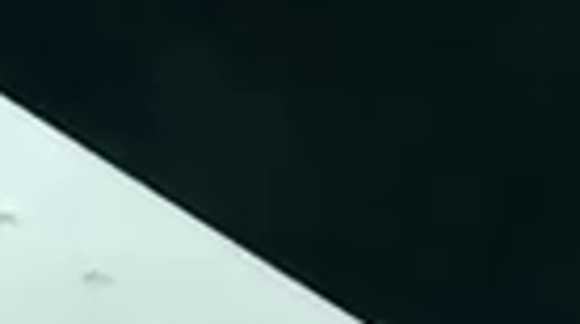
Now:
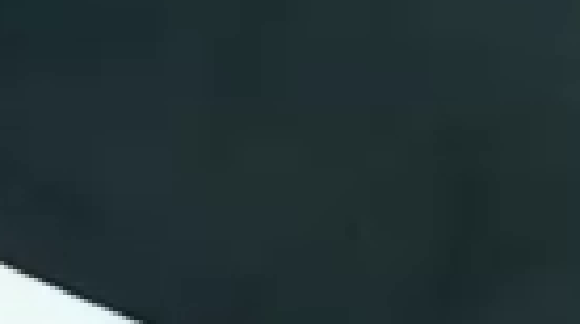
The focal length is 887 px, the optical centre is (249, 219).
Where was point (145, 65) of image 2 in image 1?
[266, 35]
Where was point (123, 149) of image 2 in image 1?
[239, 100]
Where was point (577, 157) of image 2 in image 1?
out of view
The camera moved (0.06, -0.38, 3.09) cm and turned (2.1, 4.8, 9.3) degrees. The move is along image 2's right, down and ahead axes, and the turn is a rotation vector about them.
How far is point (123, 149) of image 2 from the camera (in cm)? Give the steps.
Match in image 1: (239, 100)
Lens distortion: small
With the camera's turn undone = (239, 100) rotated by (-2.1, -4.8, -9.3) degrees = (148, 141)
Shift in x = 148 − 123 = 25 px
Pixels from centre = 148 − 249 = -101 px
Depth = (focal length × move right − pixels from centre × move ahead) ÷ shift = (887 × 0.06 − (-101) × 3.09) ÷ 25 = (53.22 − (-312.09)) ÷ 25 = 365.31 ÷ 25 = 14.6 cm
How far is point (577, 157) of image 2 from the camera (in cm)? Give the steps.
Match in image 1: out of view, so can't triangulate
Estimated depth ≈ 16.1 cm
